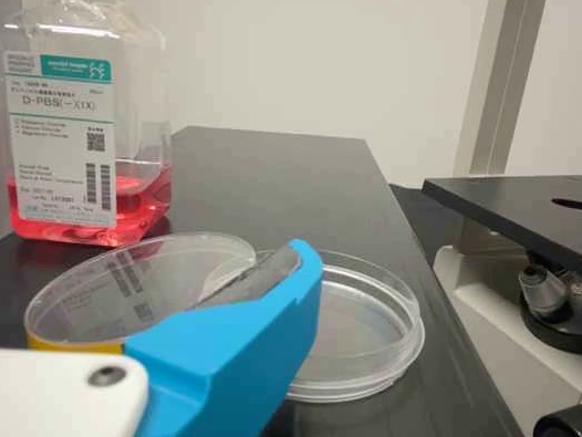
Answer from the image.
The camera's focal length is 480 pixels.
The depth of pixel (x=549, y=214) minus the depth of pixel (x=50, y=39) comes out to 8 centimetres.
The real-world distance between pixel (x=484, y=219) and pixel (x=328, y=99) is approximately 83 centimetres.
Pixel (x=558, y=137) sits deeper in the scene than pixel (x=484, y=219), by 75 centimetres.
